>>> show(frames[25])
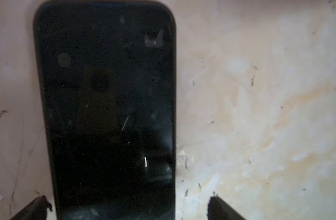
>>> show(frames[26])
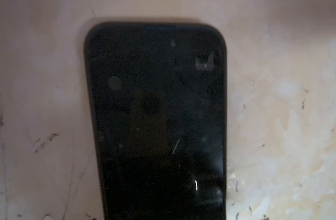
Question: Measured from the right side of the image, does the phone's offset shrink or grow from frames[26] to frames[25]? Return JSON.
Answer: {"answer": "grow"}

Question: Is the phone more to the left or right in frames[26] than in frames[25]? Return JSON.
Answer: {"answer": "right"}

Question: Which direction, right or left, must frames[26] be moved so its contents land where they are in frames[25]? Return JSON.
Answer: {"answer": "left"}

